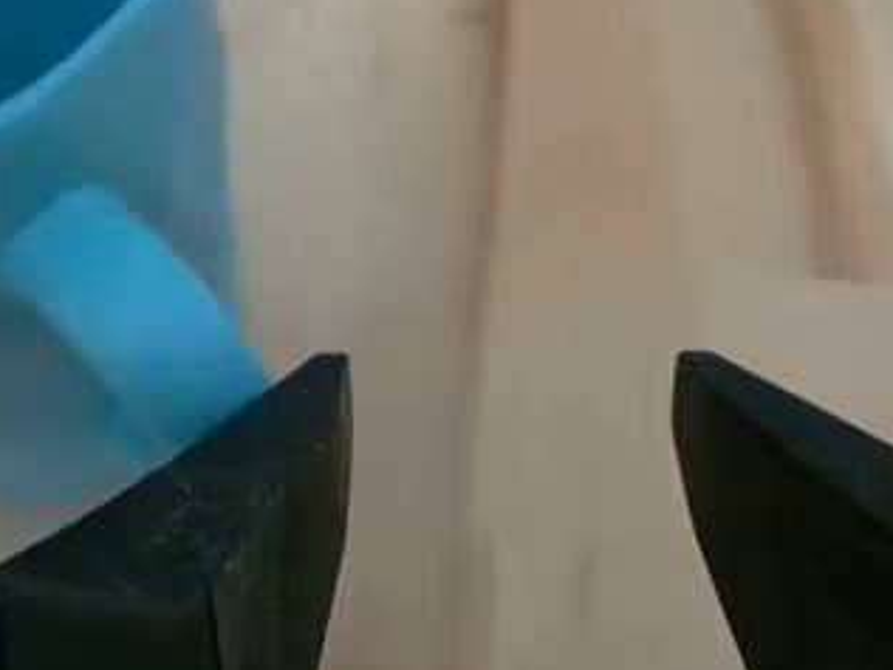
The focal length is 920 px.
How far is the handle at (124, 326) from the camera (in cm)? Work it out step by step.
Real size ≈ 1.3 cm
Edges: (86, 361), (189, 268)
Size in the image = √((189 - 86)² + (361 - 268)²) = 139 px
Distance = focal length × real size / size in the image = 920 × 1.3 / 139 = 8.6 cm
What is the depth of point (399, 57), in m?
0.235
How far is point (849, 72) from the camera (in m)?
0.238
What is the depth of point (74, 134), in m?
0.091
